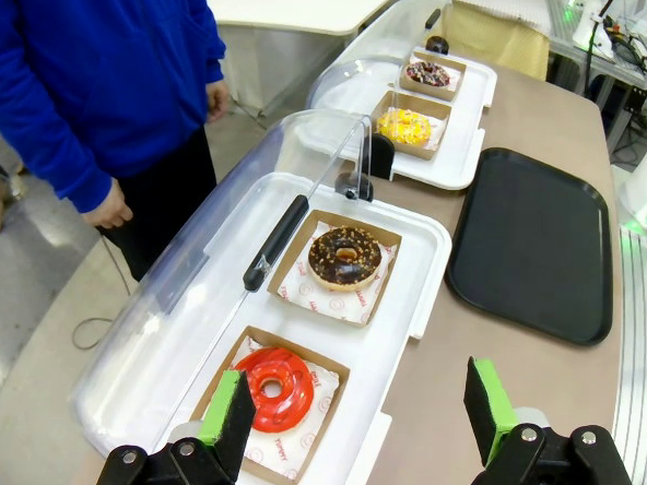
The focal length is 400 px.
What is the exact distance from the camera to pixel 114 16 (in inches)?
18.92

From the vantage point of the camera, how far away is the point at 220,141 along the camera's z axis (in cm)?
200.0

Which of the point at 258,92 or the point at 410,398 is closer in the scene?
the point at 410,398

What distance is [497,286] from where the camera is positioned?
19.92 inches

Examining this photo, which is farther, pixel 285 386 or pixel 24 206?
pixel 24 206

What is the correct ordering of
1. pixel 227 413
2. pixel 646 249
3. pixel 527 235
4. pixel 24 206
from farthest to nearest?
1. pixel 24 206
2. pixel 646 249
3. pixel 527 235
4. pixel 227 413

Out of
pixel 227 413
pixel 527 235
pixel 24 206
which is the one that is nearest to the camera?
pixel 227 413

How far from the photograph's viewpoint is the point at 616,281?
50.0cm

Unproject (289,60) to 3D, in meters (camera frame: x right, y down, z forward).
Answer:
(-0.176, -0.924, 1.866)

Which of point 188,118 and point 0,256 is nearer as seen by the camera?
point 188,118

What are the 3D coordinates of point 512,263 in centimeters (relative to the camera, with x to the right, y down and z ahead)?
(27.2, 2.9, 52.7)

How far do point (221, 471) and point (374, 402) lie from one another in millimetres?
358

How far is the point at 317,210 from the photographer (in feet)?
1.784

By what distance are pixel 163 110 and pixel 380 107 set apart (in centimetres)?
40.3

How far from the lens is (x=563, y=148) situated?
691 millimetres

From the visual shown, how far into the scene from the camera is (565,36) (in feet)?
3.698

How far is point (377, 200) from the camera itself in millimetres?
569

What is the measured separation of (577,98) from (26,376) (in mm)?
2174

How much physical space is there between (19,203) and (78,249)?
0.736 m

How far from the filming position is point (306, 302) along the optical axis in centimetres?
49.2

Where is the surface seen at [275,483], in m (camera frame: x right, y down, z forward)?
(-0.048, 0.240, 0.343)

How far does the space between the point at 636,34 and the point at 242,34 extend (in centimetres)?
176.4

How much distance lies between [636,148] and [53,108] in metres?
2.563
